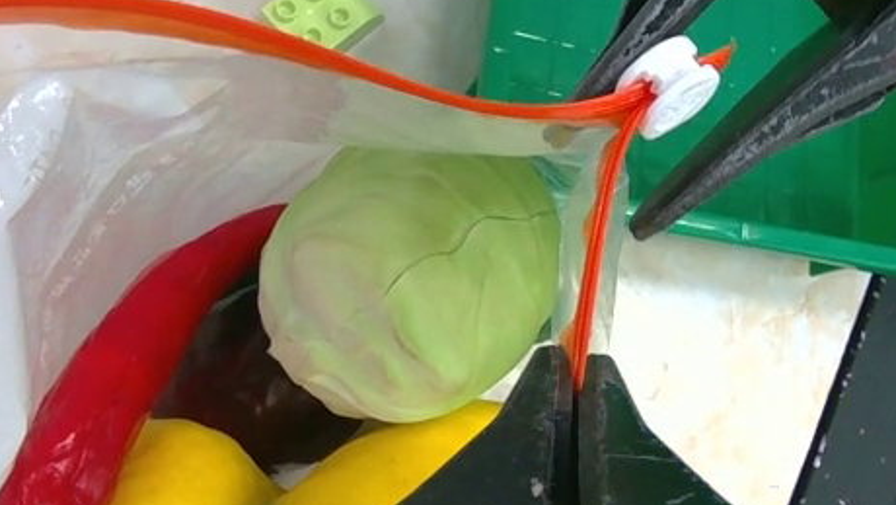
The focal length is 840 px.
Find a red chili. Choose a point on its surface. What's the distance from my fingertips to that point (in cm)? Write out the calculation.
Where the fingertips would meet: at (572, 377), depth ≈ 14.9 cm
Red chili: at (119, 369), depth ≈ 22.5 cm
Ahead = object depth − fingertip depth = 22.5 − 14.9 = 7.6 cm
Right of the fingertips ≈ -12.2 cm
Down from the fingertips ≈ 0.8 cm
Total distance = √(ahead² + right² + down²) = √(7.6² + (-12.2)² + 0.8²) = 14.4 cm
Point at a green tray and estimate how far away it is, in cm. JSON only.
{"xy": [842, 203], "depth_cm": 47.5}
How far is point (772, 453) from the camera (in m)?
0.435
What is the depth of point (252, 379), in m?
0.268
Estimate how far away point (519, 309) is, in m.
0.241
